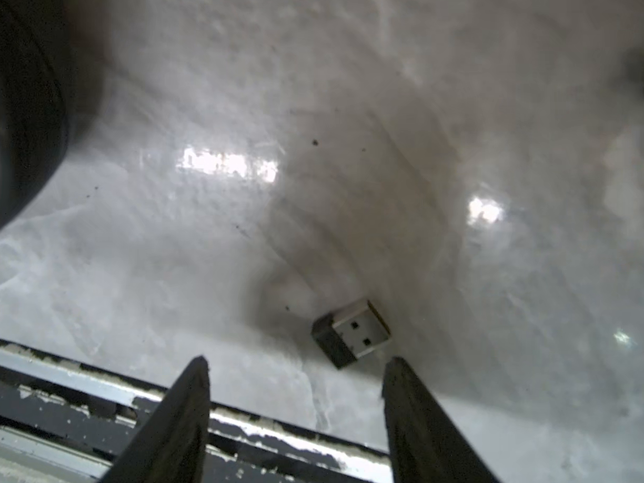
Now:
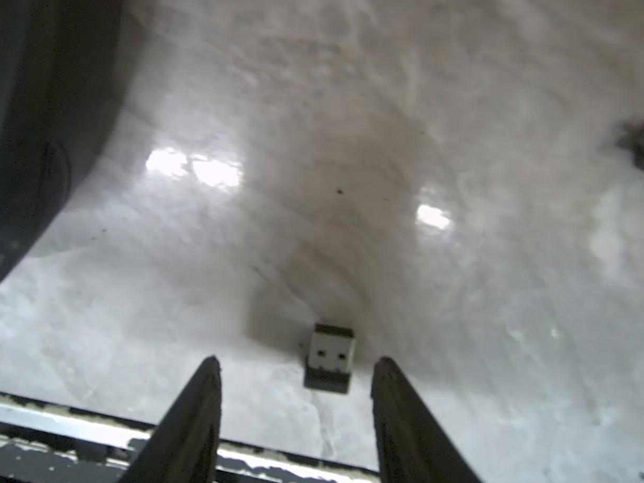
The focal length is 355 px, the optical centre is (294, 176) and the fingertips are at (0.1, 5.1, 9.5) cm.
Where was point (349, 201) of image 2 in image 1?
[325, 152]
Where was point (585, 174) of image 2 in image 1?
[591, 114]
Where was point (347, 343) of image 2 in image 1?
[334, 308]
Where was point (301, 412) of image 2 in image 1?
[292, 380]
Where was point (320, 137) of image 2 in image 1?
[291, 84]
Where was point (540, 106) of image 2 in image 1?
[531, 36]
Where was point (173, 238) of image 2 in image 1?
[158, 194]
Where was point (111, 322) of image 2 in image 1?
[109, 280]
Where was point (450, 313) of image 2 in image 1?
[442, 277]
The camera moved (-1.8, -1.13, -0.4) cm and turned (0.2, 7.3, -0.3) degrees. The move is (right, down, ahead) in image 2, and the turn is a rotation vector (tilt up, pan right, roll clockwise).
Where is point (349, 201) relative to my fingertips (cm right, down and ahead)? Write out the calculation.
In image 1: (325, 152)
Lens distortion: small
With the camera's turn undone = (325, 152) rotated by (-0.2, -7.3, 0.3) degrees = (280, 153)
Disparity in x = 280 - 349 = -69 px
Pixels from centre = 280 - 294 = -14 px
Depth = (focal length * move right - pixels from centre * move ahead) / disparity = (355 * (-1.8) - (-14) * (-0.4)) / (-69) = (-639 - 5.6) / (-69) = -644.6 / (-69) = 9.3 cm
Right of the camera = (x - centre x) * depth / focal length = (349 - 294) * 9.3 / 355 = 1.4 cm
Down from the camera = (y - centre y) * depth / focal length = (201 - 176) * 9.3 / 355 = 0.7 cm
From the fingertips = (right, down, depth) - fingertips = (1.4, 0.7, 9.3) - (0.1, 5.1, 9.5) = (1.3, -4.4, -0.2) cm
Between the fingers? no
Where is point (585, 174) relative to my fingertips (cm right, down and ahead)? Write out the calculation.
In image 1: (591, 114)
Lens distortion: small
With the camera's turn undone = (591, 114) rotated by (-0.2, -7.3, 0.3) degrees = (521, 122)
Disparity in x = 521 - 585 = -64 px
Pixels from centre = 521 - 294 = 227 px
Depth = (focal length * move right - pixels from centre * move ahead) / disparity = (355 * (-1.8) - 227 * (-0.4)) / (-64) = (-639 - (-90.8)) / (-64) = -548.2 / (-64) = 8.6 cm
Right of the camera = (x - centre x) * depth / focal length = (585 - 294) * 8.6 / 355 = 7.0 cm
Down from the camera = (y - centre y) * depth / focal length = (174 - 176) * 8.6 / 355 = 0.0 cm
From the fingertips = (right, down, depth) - fingertips = (7.0, 0.0, 8.6) - (0.1, 5.1, 9.5) = (6.9, -5.1, -0.9) cm
Between the fingers? no
